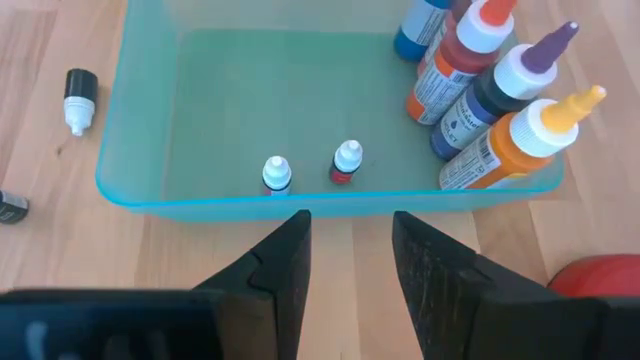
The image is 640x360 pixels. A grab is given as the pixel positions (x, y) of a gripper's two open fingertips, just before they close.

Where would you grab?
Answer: [[300, 170], [383, 167]]

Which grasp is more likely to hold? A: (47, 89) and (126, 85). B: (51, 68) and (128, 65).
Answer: A

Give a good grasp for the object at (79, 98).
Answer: [[55, 109], [113, 107]]

